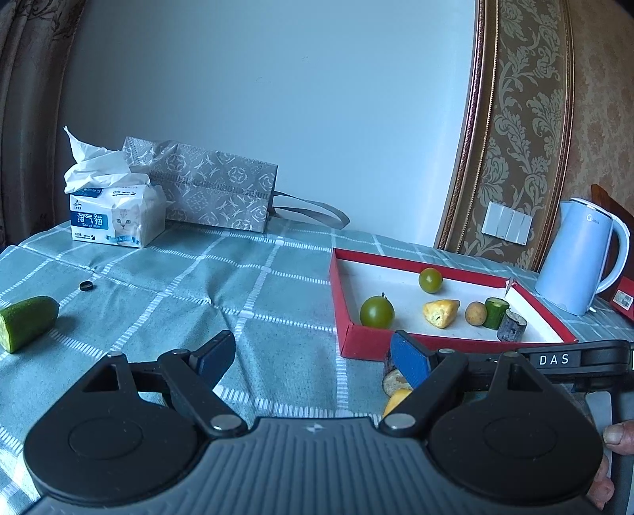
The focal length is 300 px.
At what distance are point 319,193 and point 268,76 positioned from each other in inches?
13.61

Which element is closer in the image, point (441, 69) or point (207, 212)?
point (207, 212)

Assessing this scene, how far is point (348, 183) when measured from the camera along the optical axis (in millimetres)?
746

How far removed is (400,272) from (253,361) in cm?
26.4

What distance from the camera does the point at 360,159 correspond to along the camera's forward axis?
72.2 centimetres

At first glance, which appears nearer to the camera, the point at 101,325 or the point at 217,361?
the point at 217,361

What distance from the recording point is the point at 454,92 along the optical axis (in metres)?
0.622

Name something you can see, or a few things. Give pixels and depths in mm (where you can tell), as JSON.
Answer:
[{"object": "half cucumber", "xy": [26, 323]}, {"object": "table", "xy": [246, 285], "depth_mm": 324}]

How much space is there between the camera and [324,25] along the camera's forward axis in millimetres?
592

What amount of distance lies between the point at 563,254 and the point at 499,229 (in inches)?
9.99

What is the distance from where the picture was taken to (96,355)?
0.172 meters

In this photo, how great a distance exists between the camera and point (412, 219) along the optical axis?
77.4cm

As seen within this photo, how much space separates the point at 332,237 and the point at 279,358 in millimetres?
350

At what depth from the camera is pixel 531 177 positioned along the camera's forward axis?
649mm

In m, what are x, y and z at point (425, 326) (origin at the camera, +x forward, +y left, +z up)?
(0.307, -0.123, -0.069)

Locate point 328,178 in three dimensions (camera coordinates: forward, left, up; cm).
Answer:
(74.2, -3.6, 22.1)

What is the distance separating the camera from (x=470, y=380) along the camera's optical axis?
0.278 ft

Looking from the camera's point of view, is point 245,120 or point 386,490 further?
point 245,120
